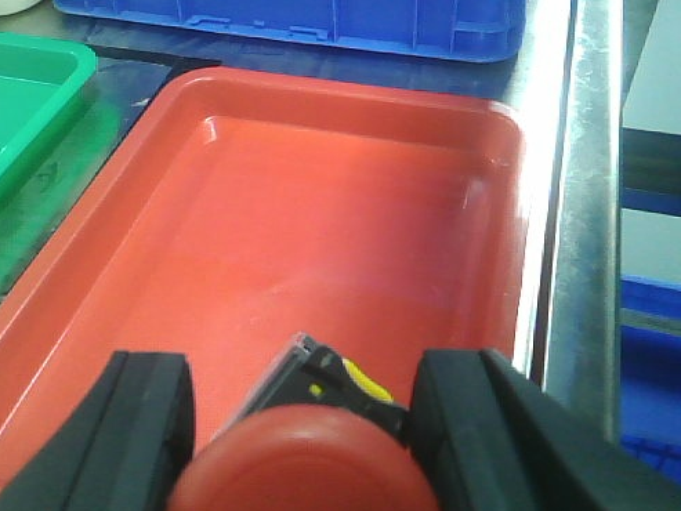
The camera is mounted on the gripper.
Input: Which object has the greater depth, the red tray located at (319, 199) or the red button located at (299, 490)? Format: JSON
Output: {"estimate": "red tray"}
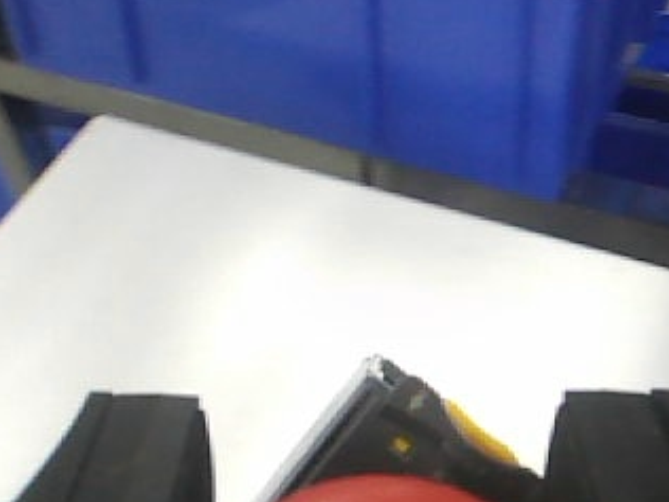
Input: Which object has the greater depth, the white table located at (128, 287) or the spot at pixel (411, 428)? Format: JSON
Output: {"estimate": "white table located at (128, 287)"}
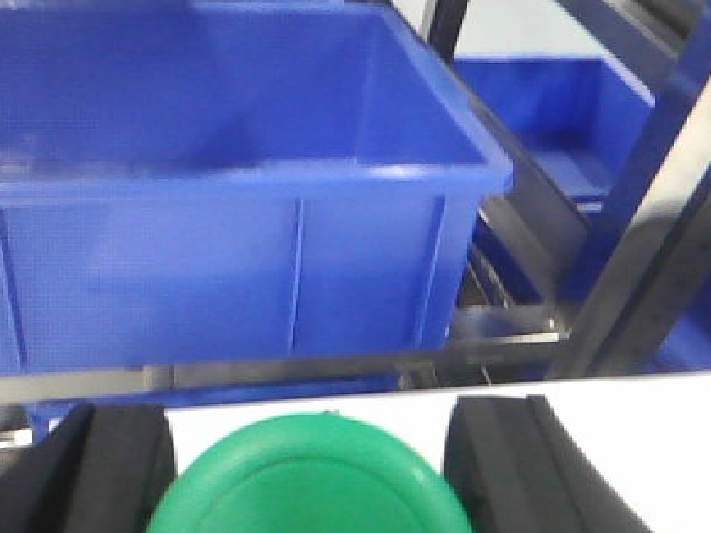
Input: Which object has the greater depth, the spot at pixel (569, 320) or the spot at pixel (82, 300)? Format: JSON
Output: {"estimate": "spot at pixel (569, 320)"}
